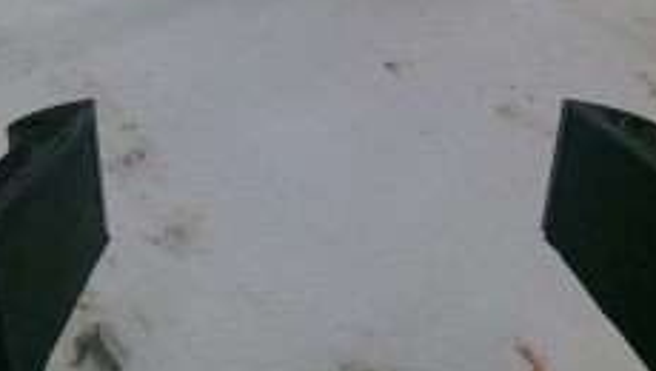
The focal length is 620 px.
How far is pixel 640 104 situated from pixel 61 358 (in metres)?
0.24

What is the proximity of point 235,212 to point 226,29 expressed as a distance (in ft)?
0.37

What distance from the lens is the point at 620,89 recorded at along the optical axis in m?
0.28

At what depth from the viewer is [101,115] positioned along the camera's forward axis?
0.23 m

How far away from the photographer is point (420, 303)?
18.6 cm

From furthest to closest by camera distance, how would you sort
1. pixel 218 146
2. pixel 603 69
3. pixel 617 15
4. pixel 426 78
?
pixel 617 15
pixel 603 69
pixel 426 78
pixel 218 146

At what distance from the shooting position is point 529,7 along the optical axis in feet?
1.07

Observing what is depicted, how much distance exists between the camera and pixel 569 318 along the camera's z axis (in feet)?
0.62

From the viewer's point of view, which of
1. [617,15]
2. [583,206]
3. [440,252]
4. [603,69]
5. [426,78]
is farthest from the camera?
[617,15]

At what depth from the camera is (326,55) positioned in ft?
0.89

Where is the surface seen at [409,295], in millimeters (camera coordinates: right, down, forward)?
(23, 32, 188)

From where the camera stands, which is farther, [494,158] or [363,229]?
[494,158]

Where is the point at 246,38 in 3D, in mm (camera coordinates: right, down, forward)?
(-37, -67, 274)

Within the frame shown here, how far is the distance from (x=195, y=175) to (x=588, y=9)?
0.23 metres

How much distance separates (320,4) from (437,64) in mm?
69

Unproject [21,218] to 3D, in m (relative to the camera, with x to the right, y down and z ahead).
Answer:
(-0.036, 0.004, 0.071)

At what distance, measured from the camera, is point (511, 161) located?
0.775 feet

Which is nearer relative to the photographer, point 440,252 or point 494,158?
point 440,252

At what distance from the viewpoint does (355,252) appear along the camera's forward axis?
0.20 metres

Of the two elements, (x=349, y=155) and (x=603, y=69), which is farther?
(x=603, y=69)

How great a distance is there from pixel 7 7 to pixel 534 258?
9.80 inches

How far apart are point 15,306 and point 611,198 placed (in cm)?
8.1

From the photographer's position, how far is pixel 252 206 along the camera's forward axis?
0.20 meters
